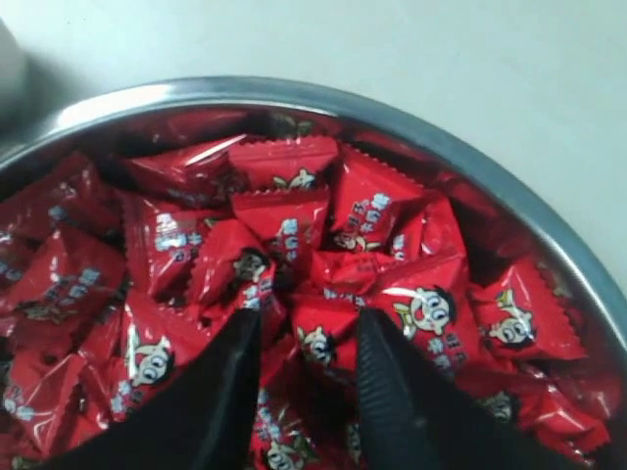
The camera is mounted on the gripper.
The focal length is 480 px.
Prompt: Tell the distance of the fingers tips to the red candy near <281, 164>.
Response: Roughly 4.9 cm.

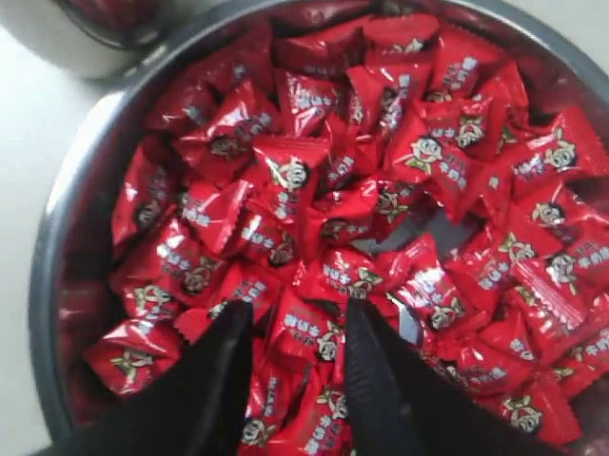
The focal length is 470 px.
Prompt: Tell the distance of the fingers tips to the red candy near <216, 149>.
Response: Roughly 8.8 cm.

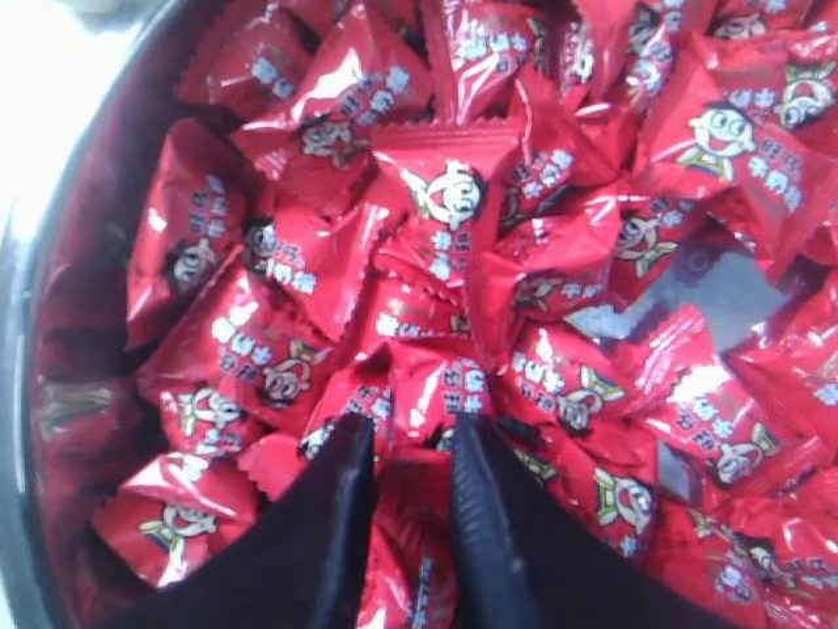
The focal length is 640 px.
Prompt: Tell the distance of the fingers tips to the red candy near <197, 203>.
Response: Roughly 6.7 cm.

